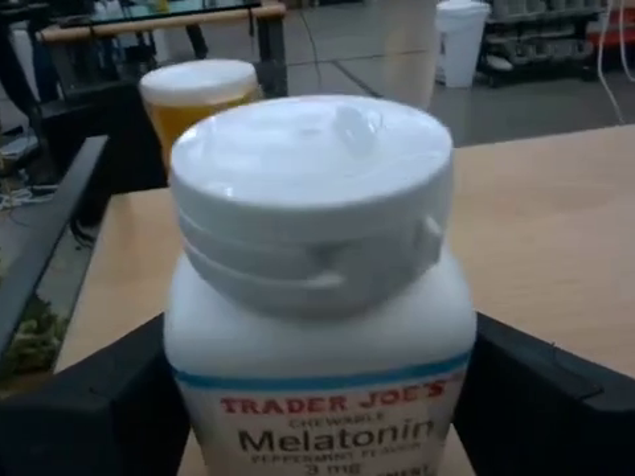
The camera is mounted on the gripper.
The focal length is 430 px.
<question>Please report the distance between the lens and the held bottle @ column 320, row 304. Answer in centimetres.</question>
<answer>6.3 centimetres</answer>
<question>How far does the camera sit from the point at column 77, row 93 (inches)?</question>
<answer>76.5 inches</answer>
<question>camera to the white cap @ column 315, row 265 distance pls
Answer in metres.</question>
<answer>0.060 metres</answer>
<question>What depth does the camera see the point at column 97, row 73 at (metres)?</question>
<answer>2.153 metres</answer>
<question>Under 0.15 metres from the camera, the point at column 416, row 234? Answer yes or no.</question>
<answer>yes</answer>
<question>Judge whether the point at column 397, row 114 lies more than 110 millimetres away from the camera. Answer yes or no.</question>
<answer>no</answer>
